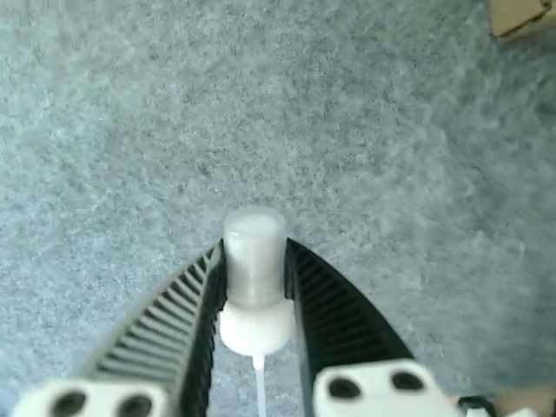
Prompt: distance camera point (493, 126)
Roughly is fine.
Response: It's roughly 0.20m from the lens.

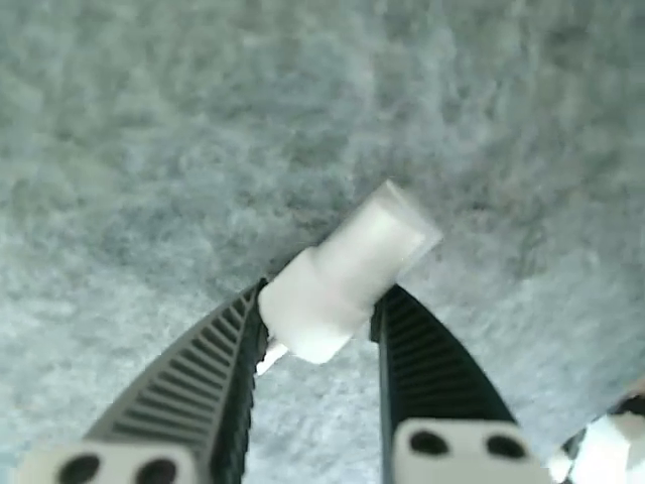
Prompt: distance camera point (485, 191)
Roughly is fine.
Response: It's roughly 0.12m from the lens.

